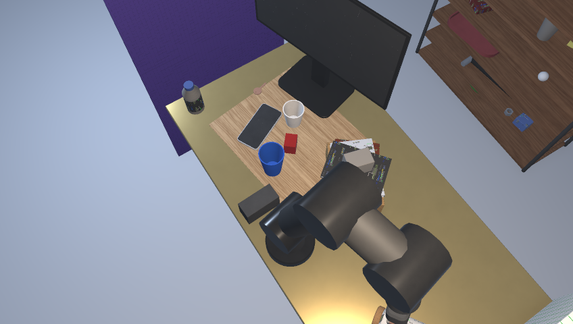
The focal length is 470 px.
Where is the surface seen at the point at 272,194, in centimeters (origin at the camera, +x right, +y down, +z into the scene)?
(-4.0, 9.4, 134.6)

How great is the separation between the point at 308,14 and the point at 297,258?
678mm

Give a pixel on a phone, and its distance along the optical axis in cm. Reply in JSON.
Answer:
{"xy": [259, 127], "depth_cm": 150.5}

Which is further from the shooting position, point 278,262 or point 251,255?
point 251,255

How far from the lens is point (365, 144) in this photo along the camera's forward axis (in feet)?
4.511

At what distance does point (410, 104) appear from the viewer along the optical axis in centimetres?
240.7

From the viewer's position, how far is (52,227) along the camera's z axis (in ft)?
7.006

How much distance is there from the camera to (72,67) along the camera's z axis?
2.526 meters

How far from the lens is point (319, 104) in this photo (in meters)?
1.539

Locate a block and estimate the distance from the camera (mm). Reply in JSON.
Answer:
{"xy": [290, 143], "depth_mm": 1435}

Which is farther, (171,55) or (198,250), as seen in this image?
(198,250)

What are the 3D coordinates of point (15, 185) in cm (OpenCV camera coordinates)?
(-128.1, 11.0, 222.8)

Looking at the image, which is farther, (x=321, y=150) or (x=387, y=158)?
(x=321, y=150)

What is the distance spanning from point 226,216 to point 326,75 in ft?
3.013

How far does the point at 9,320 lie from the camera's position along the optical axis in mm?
1962

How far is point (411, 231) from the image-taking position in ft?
2.710

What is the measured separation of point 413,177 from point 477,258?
29.2 centimetres

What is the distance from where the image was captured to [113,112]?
7.874 feet

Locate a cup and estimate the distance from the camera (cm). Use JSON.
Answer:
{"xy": [271, 156], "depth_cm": 143.6}

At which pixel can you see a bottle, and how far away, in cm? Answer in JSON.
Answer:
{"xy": [192, 98], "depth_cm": 145.7}

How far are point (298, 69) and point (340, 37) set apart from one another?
1.099ft
